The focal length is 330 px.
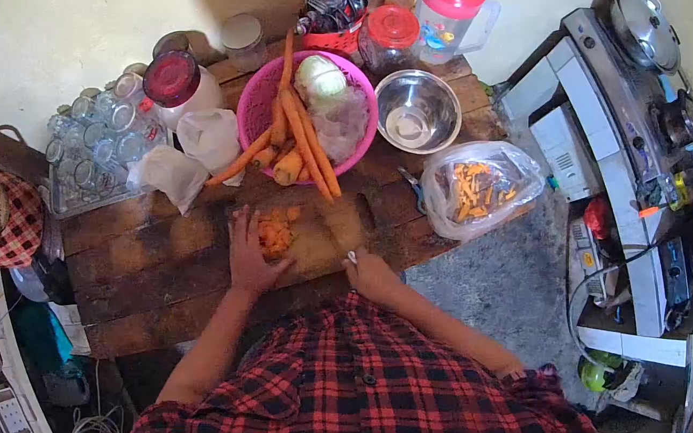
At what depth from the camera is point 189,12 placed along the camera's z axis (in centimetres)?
51.0

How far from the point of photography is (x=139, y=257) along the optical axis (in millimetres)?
618

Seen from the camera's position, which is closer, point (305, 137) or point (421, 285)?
point (305, 137)

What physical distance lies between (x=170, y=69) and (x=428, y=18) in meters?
0.493

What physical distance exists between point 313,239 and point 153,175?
0.311m

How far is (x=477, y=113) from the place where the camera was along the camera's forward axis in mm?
692

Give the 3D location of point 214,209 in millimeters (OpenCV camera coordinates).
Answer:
(-267, -10, 637)

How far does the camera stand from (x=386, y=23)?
1.843 feet

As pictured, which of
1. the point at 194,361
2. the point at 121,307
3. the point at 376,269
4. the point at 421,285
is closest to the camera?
the point at 194,361

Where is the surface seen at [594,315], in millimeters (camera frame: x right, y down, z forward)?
(1358, 594, 1392)

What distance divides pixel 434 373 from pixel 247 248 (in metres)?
0.399

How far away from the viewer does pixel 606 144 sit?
993 mm

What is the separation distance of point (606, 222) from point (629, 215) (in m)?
0.393

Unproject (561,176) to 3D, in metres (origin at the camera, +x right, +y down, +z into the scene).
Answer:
(1.160, -0.179, 1.505)

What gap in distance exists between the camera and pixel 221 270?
62.9 centimetres

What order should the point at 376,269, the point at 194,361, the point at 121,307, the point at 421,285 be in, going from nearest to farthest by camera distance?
the point at 194,361, the point at 376,269, the point at 121,307, the point at 421,285

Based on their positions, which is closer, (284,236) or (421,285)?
(284,236)

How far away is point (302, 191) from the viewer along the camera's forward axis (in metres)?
0.646

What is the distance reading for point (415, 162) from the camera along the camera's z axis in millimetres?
671

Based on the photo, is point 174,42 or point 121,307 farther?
point 121,307

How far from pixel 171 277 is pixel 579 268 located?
1.877m

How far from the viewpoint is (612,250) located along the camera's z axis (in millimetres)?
1295

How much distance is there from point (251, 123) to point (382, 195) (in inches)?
11.41
